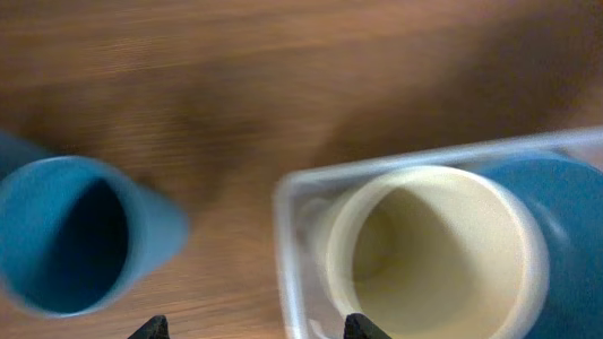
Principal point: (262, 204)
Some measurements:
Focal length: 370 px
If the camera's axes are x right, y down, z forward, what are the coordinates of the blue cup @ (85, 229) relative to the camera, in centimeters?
(-15.1, 2.2, 31.4)

